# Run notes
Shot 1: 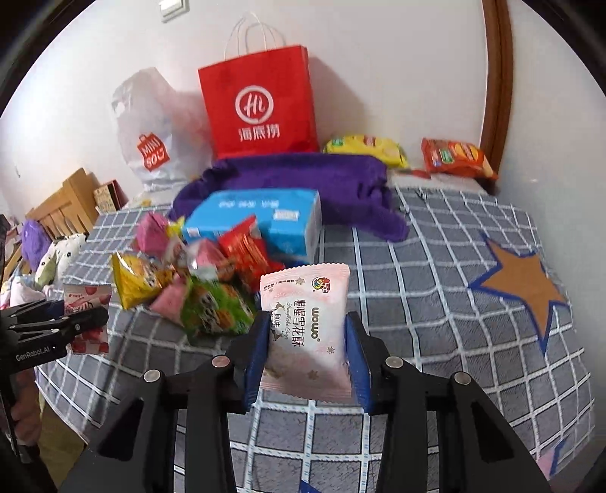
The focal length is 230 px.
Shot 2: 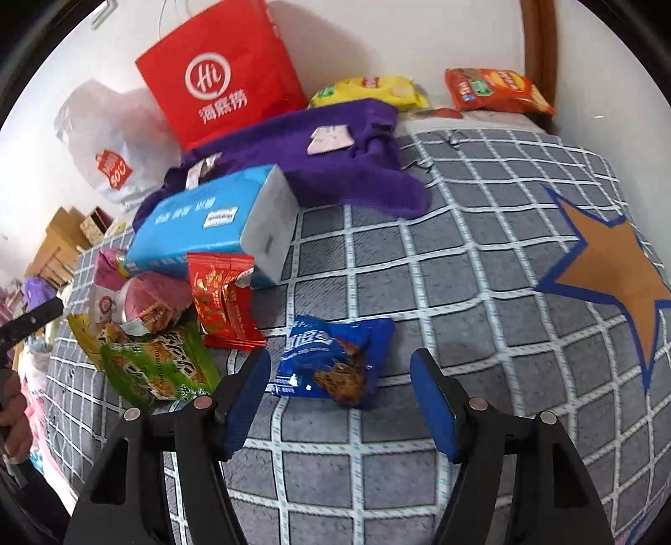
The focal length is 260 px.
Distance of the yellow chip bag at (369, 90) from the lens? around 315 mm
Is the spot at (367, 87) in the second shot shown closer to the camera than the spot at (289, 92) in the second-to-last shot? yes
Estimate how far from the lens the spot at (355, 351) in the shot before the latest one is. around 88 mm
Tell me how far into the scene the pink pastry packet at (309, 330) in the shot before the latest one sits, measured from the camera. around 106 mm
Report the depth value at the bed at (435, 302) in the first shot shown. around 206 mm
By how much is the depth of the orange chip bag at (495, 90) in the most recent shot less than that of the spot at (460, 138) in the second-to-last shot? 191 mm
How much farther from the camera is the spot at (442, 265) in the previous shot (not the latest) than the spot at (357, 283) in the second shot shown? 68 mm
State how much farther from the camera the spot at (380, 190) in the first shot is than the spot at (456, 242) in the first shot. around 45 mm
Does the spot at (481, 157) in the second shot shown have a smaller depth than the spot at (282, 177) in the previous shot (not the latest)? yes
